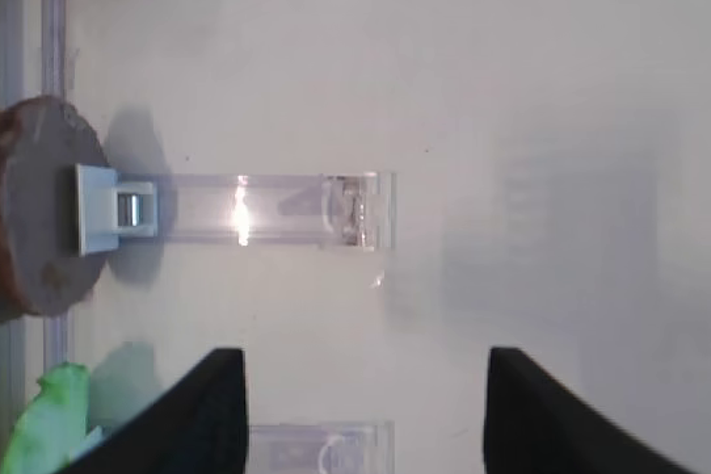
**Question:** Looking at the image, how far left or right of the fingertips is the lettuce leaf at [49, 423]?
A. 13 cm left B. 13 cm right
**Answer:** A

**Question:** distance left right from fingers to the brown meat patty at [24, 206]?
A. 13 cm right B. 13 cm left
**Answer:** B

**Question:** Along the approach vector, what's the offset from the TCP to the brown meat patty at [24, 206]?
A. 13 cm B. 8 cm
**Answer:** A

**Question:** Given the gripper's current pointing direction, how far ahead of the fingertips is the lettuce leaf at [49, 423]?
A. 12 cm B. 20 cm C. 7 cm
**Answer:** A

